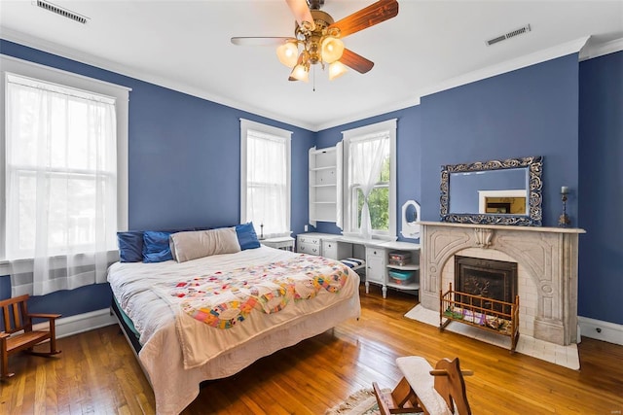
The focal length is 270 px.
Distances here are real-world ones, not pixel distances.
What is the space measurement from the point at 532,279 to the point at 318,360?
2265 mm

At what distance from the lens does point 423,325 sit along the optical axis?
3.01m

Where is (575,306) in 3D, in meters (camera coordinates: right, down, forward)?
(2.48, 0.93, 2.54)

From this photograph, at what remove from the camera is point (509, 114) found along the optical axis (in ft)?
9.70

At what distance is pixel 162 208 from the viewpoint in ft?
11.2

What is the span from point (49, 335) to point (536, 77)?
5212 mm

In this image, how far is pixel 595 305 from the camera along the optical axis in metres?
2.72

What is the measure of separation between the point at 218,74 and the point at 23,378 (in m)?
3.30

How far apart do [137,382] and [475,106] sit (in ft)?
14.0

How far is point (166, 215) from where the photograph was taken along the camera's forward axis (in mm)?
3449

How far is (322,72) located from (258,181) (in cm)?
204

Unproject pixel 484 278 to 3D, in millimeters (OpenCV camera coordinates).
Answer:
(1928, 793, 3023)

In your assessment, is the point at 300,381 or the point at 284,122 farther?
the point at 284,122

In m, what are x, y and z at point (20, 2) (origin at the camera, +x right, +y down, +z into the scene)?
(-2.25, -1.59, 2.10)

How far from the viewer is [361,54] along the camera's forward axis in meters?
2.80

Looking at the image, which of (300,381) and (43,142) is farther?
(43,142)

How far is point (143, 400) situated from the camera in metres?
1.85

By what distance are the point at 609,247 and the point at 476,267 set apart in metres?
1.16

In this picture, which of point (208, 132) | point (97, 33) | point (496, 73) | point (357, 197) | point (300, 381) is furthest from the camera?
point (357, 197)

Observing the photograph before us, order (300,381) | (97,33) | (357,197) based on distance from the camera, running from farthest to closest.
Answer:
(357,197) > (97,33) > (300,381)

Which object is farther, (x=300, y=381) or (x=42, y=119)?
(x=42, y=119)

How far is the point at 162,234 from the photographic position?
3123 mm

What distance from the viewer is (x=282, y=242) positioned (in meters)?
4.53
